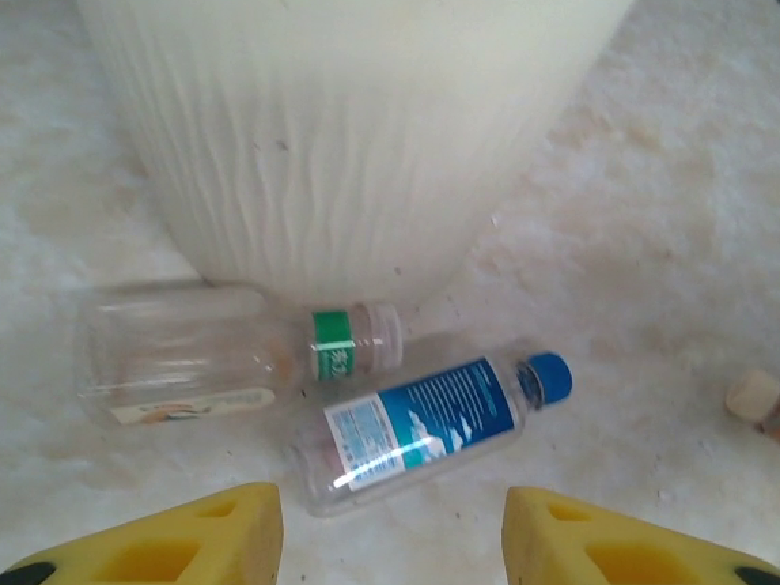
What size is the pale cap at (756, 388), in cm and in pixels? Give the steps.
True size ~ 3.4 cm
Opposite edges: (742, 419), (765, 371)
Size in pixels = sqrt((765 - 742)**2 + (419 - 371)**2) = 53 px
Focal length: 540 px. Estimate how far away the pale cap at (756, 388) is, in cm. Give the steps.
Distance from the camera = focal length * true size / size in pixels = 540 * 3.4 / 53 = 34.6 cm
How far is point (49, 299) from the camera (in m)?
0.314
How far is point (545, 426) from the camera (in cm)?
33.3
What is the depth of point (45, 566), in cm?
6.3
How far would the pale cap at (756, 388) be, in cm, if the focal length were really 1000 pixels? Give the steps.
Distance from the camera = focal length * true size / size in pixels = 1000 * 3.4 / 53 = 64.2 cm
